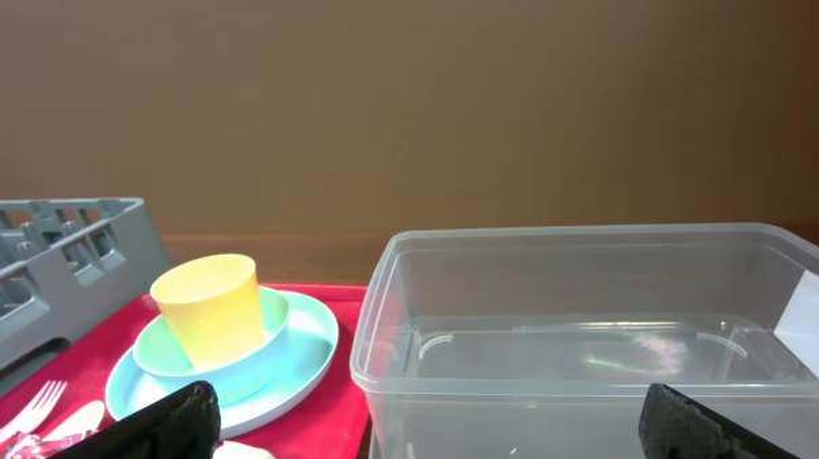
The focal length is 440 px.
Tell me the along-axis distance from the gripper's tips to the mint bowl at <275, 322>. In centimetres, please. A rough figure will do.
Roughly 24 cm.
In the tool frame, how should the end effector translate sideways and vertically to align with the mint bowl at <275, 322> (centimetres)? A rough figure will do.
Left: 13 cm, down: 15 cm.
